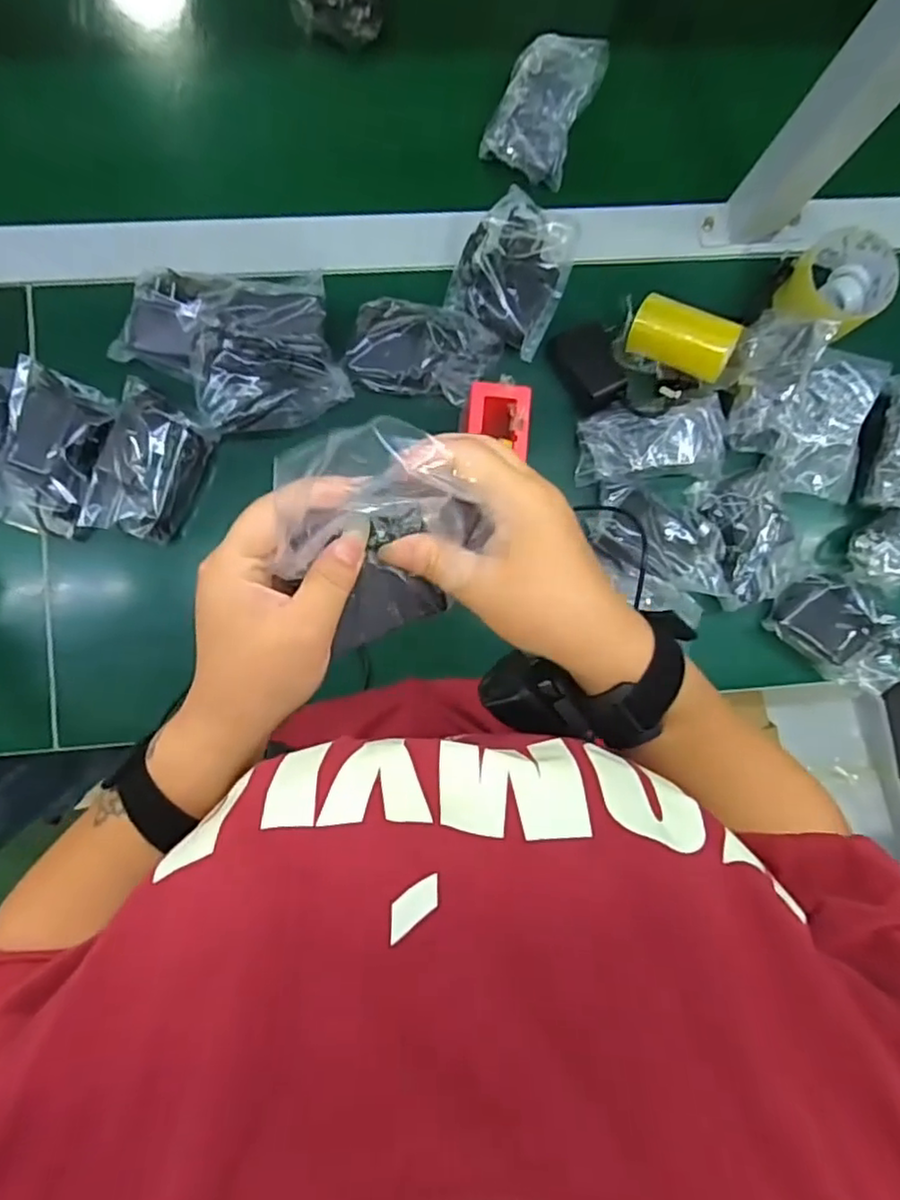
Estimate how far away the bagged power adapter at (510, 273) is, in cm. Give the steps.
Opposite edges: (562, 217), (488, 329)
Actual size ~ 11.9 cm
Size in the image = sqrt((562 - 488)**2 + (329 - 217)**2) = 134 px
Focal length ~ 650 px
Depth = focal length * actual size / size in the image = 650 * 11.9 / 134 = 57.7 cm
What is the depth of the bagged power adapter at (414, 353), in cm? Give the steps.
Opposite edges: (351, 338), (496, 366)
Actual size ~ 12.8 cm
Size in the image = sqrt((496 - 351)**2 + (366 - 338)**2) = 148 px
Depth = focal length * actual size / size in the image = 650 * 12.8 / 148 = 56.2 cm
